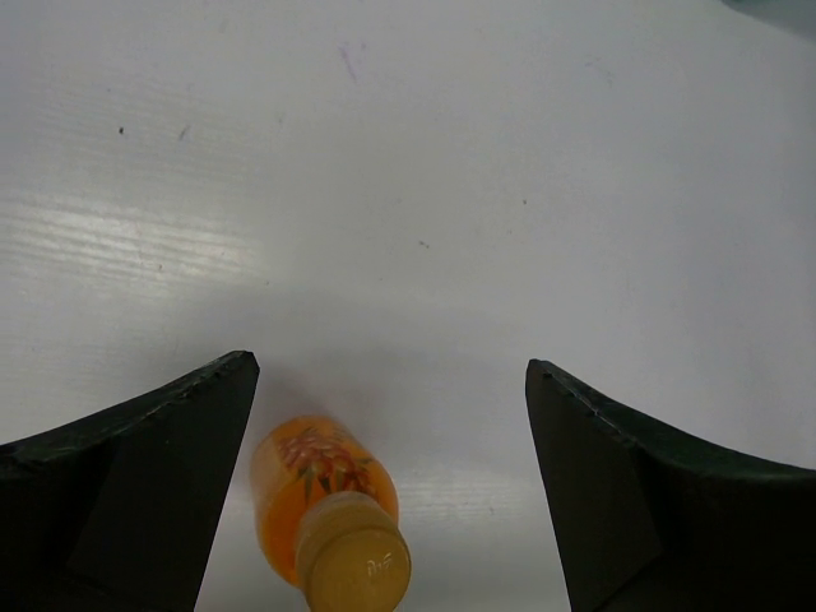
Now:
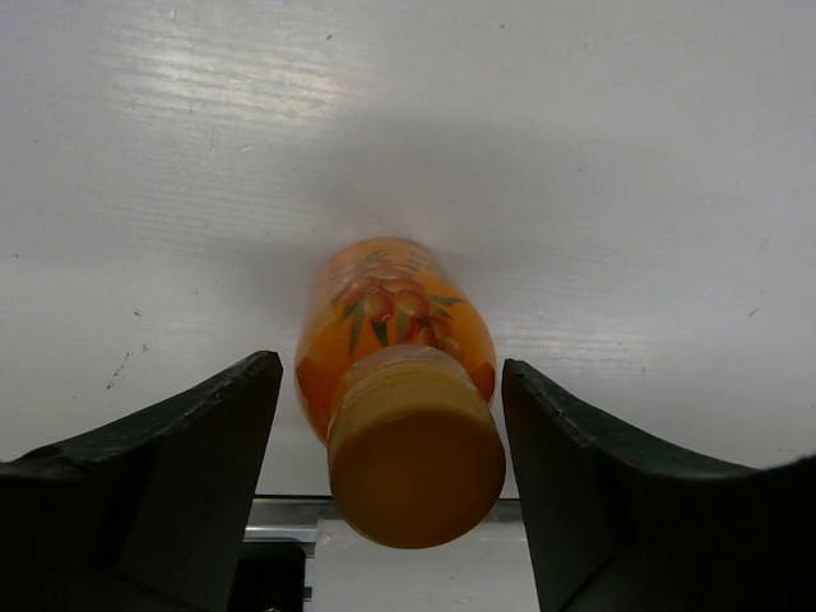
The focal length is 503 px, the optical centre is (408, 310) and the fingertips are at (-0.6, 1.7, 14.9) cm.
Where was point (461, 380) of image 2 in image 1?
[381, 512]
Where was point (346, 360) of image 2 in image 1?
[303, 506]
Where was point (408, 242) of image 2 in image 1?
[328, 419]
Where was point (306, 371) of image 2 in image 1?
[271, 521]
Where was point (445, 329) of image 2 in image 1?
[366, 480]
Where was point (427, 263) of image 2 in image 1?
[345, 434]
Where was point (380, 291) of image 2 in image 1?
[321, 457]
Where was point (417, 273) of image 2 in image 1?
[342, 443]
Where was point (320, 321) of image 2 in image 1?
[280, 482]
